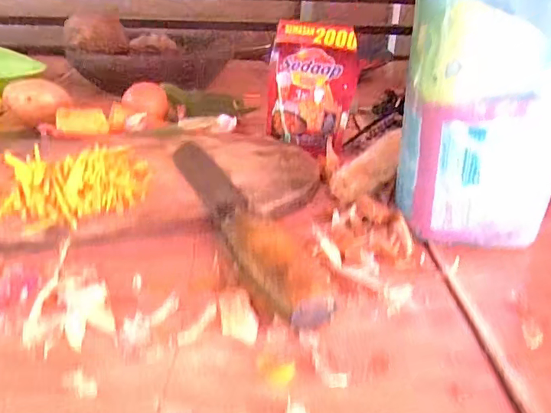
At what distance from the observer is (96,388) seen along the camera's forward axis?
19.1 centimetres

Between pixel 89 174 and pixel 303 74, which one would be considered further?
pixel 303 74

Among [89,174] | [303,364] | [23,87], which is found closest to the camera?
[303,364]

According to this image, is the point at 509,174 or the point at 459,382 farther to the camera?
the point at 509,174

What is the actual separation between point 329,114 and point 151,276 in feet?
0.776

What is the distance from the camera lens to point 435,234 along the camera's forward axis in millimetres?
294

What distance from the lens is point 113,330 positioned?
220 mm

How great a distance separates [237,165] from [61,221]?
0.453 feet

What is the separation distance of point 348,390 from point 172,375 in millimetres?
72

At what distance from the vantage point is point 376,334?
0.738ft

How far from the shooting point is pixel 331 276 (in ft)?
0.850

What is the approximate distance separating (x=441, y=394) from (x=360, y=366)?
0.033 metres

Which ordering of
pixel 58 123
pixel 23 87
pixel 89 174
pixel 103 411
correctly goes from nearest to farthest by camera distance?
pixel 103 411 < pixel 89 174 < pixel 58 123 < pixel 23 87

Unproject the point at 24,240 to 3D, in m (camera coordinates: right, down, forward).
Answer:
(-0.142, 0.019, 0.272)

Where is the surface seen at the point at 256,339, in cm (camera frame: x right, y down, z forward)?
(-0.9, 6.0, 21.8)

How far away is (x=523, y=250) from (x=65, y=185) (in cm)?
28.9

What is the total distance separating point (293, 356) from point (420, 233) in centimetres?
13.1

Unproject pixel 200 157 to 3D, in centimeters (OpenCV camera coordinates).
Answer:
(-6.0, -3.9, 38.3)

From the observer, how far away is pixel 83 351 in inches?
8.23

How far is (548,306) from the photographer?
24.7 centimetres

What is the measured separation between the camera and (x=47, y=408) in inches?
7.19

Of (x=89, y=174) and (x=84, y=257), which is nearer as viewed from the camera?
(x=84, y=257)

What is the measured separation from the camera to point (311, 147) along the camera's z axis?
43.3 cm
